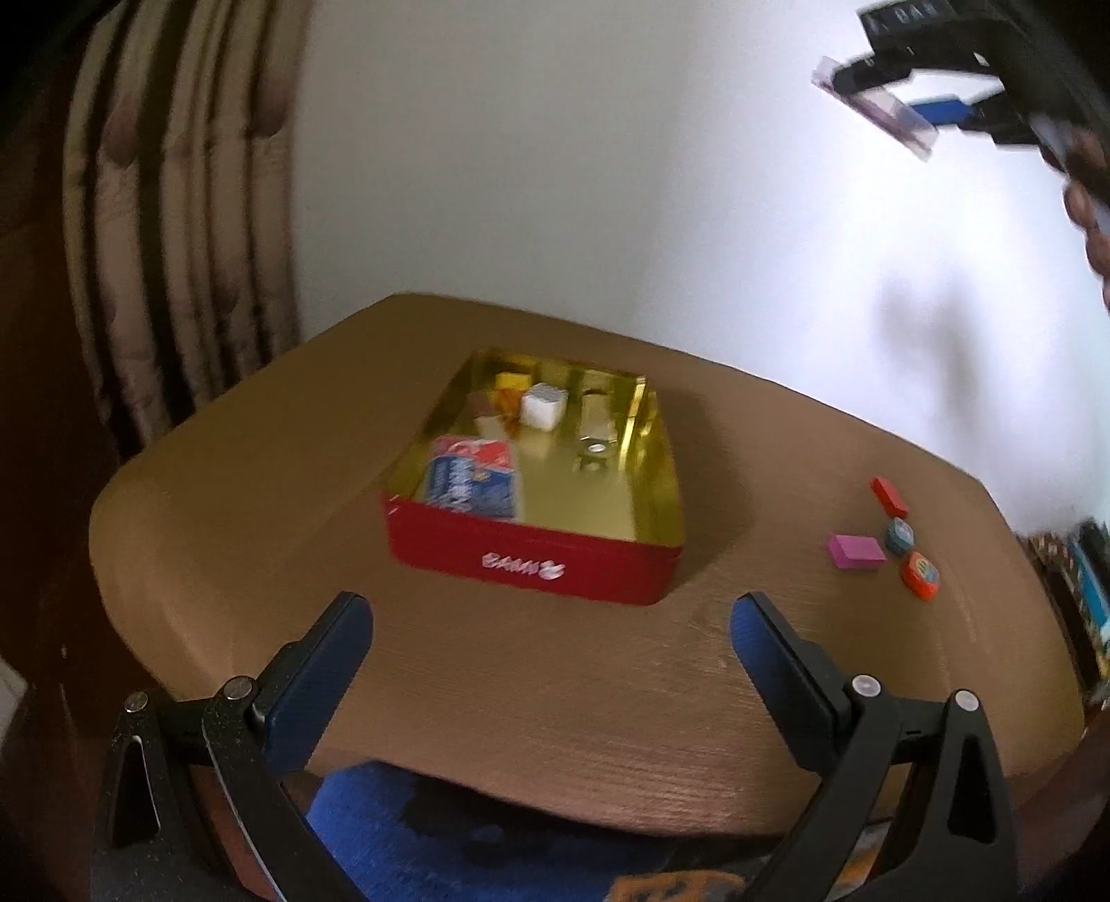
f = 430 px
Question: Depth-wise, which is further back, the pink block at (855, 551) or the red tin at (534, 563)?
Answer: pink block

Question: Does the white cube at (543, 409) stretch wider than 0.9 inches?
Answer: Yes.

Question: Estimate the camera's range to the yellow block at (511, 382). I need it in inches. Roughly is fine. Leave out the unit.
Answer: 15

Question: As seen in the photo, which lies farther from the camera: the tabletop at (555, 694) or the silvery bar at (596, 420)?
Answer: silvery bar

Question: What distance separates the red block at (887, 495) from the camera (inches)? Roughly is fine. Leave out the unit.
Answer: 15

